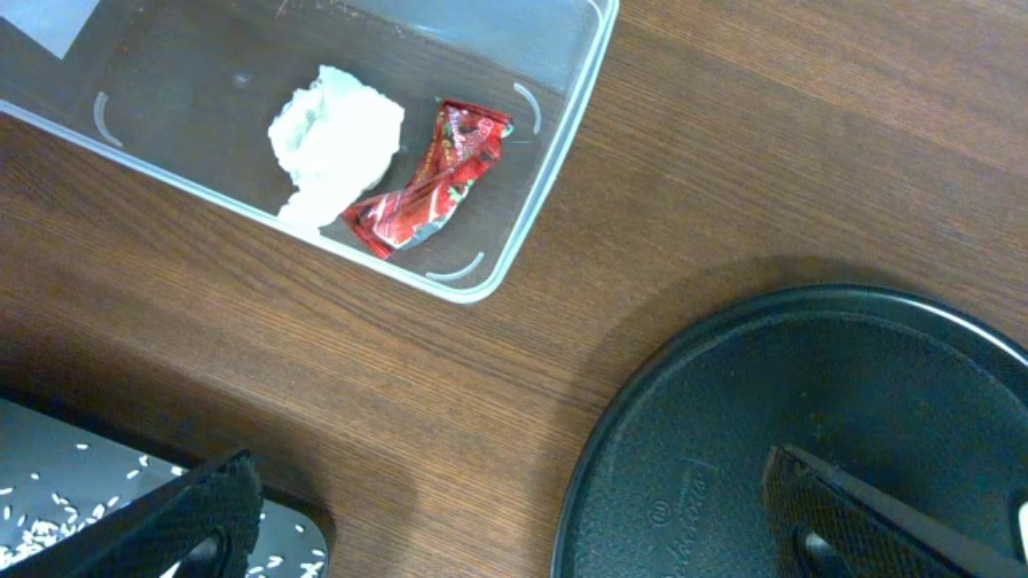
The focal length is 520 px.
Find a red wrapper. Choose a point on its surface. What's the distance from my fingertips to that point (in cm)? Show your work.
Where the fingertips would meet: pixel (510, 474), depth ~ 9.5 cm
Red wrapper: pixel (394, 219), depth ~ 29.8 cm
Forward = object depth - fingertip depth = 29.8 - 9.5 = 20.3 cm
Right of the fingertips ~ -6.8 cm
Down from the fingertips ~ -7.4 cm
Straight-line distance = sqrt(forward**2 + right**2 + down**2) = sqrt(20.3**2 + (-6.8)**2 + (-7.4)**2) = 22.7 cm
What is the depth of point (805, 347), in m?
0.327
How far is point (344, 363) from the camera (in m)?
0.316
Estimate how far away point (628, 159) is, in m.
0.350
